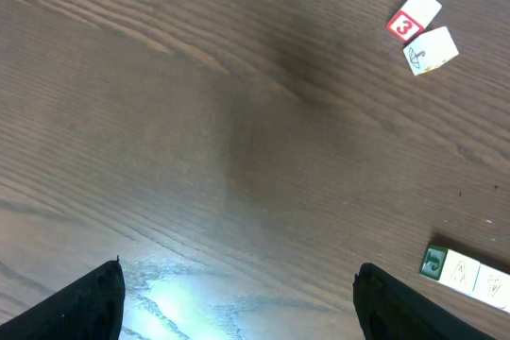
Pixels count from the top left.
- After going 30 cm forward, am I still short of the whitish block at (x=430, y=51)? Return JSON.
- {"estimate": false}
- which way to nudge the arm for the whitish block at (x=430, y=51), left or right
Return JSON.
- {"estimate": "right"}
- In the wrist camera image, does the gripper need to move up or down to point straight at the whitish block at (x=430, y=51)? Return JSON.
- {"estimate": "up"}
